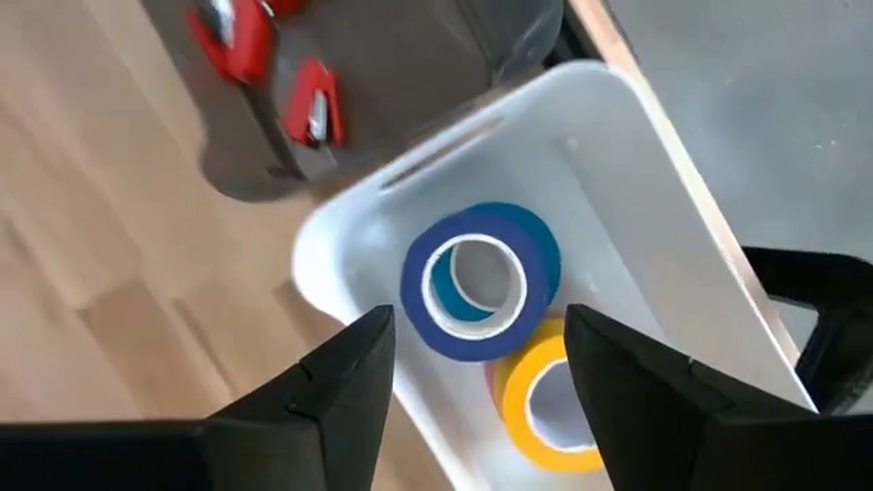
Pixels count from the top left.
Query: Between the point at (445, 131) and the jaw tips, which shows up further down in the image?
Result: the jaw tips
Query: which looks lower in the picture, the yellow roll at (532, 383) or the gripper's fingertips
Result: the yellow roll at (532, 383)
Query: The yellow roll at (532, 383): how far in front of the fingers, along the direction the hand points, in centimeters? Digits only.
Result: 5.1
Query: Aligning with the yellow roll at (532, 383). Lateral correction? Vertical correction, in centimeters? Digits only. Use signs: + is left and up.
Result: -2.5, -5.9
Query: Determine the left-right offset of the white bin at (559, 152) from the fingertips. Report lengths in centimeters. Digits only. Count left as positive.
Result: -4.7
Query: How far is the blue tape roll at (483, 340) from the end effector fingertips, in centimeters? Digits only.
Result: 7.2
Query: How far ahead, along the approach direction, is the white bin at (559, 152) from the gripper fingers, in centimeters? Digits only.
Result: 12.4
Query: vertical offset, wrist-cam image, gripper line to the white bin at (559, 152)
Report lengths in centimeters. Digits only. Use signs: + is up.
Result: +2.3
